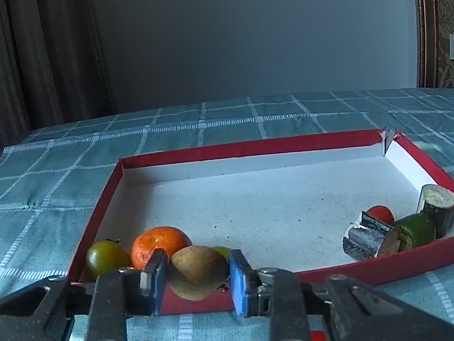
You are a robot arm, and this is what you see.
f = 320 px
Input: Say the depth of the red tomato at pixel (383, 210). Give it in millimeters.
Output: About 221 mm.
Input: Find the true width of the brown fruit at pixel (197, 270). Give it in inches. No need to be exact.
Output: About 1 in.
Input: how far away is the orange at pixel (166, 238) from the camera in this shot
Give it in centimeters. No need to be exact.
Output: About 21 cm.
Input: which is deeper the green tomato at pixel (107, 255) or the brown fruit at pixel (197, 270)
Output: The green tomato.
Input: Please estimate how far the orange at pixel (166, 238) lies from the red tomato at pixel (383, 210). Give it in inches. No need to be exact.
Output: About 7 in.
